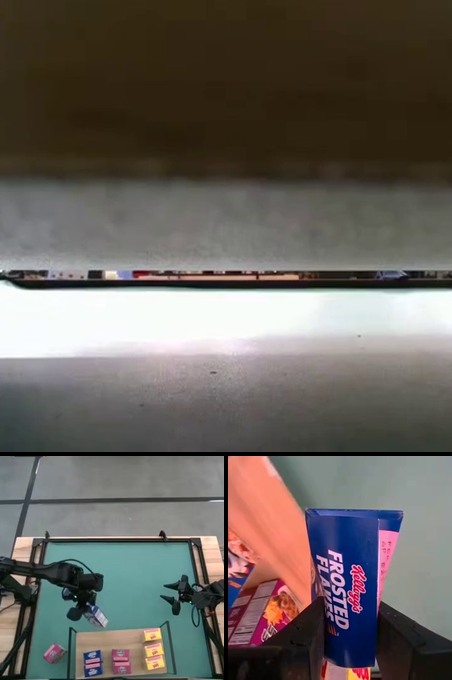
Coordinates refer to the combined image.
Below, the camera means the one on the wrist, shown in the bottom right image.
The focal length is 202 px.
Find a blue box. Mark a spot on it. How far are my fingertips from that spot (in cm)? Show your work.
Where the fingertips would meet: at (347, 605), depth ~ 11.0 cm
Blue box: at (347, 605), depth ~ 8.2 cm
Ahead = object depth - fingertip depth = 8.2 - 11.0 = -2.8 cm
Right of the fingertips ~ -0.3 cm
Down from the fingertips ~ -0.5 cm
Distance = sqrt(ahead**2 + right**2 + down**2) = sqrt((-2.8)**2 + (-0.3)**2 + (-0.5)**2) = 2.9 cm
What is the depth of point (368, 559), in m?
0.077
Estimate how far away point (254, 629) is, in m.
0.251
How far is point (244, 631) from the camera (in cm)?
25.8
